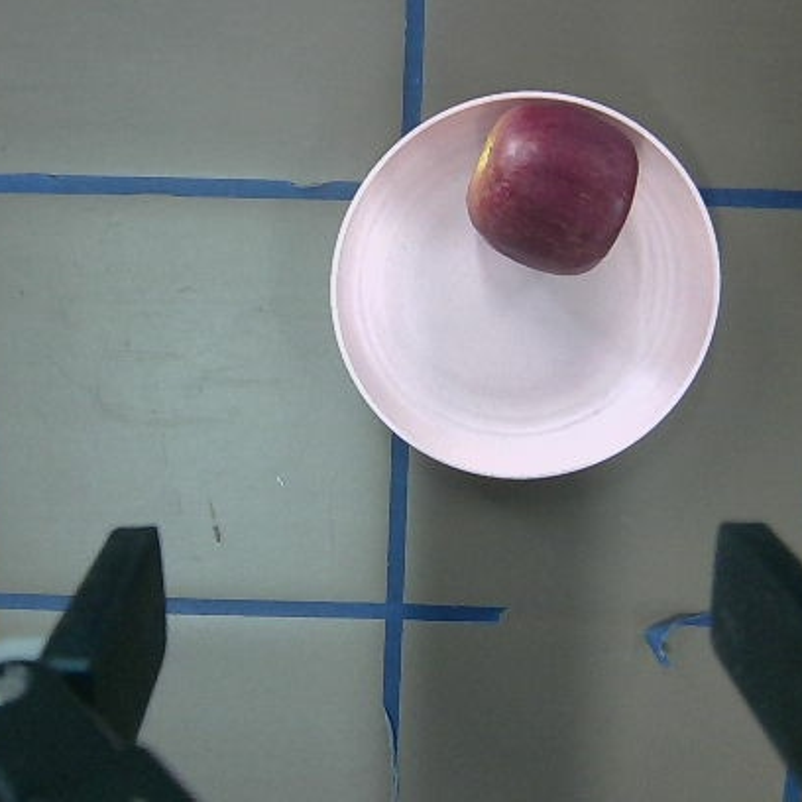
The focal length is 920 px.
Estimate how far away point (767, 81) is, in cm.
47.4
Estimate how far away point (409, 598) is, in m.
0.527
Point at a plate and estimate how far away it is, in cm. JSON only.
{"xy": [514, 370], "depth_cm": 49.5}
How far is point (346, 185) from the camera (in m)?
0.487
